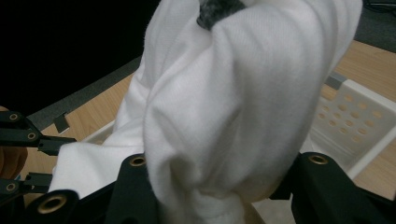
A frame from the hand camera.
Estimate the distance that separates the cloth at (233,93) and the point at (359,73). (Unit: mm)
382
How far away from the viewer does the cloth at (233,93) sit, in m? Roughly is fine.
0.05
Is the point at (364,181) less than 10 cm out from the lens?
No
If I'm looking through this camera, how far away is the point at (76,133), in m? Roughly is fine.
0.37
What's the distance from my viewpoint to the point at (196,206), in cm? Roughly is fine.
7
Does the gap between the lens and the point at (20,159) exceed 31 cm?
No
